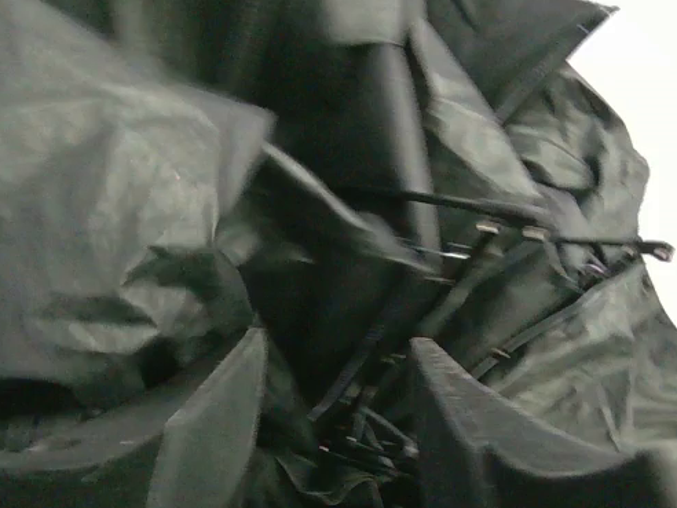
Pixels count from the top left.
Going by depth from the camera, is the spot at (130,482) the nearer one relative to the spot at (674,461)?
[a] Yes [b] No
b

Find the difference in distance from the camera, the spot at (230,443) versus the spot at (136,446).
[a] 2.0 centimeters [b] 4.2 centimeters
b

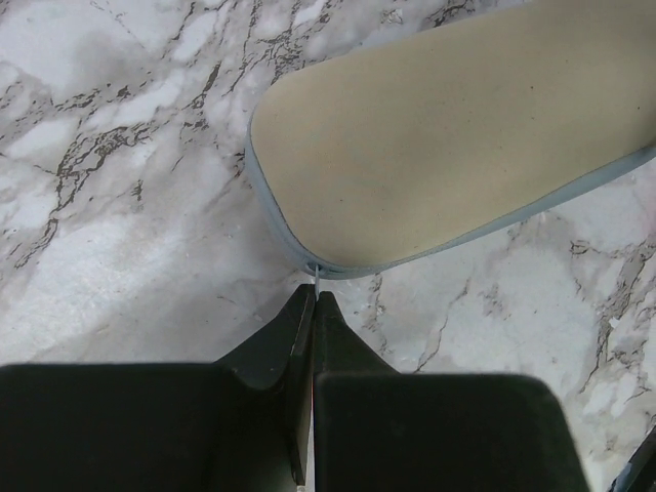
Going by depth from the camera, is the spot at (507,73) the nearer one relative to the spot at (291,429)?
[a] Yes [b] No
b

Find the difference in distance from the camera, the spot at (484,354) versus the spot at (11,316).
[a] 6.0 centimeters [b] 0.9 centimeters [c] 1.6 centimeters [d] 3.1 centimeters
a

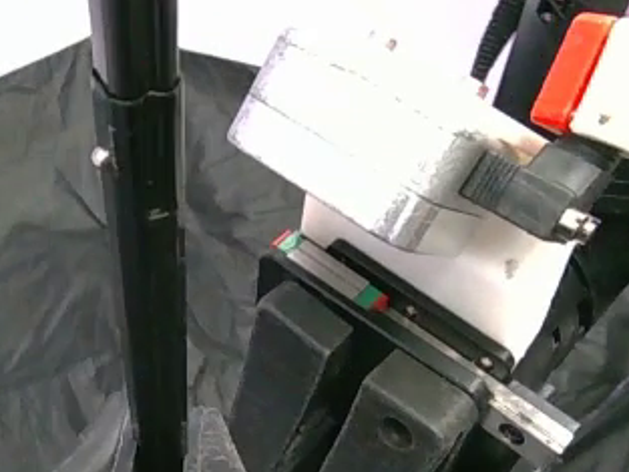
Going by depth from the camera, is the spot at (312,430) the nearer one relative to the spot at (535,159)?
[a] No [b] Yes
a

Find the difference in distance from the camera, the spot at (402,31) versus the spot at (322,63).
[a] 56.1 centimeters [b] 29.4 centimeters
a

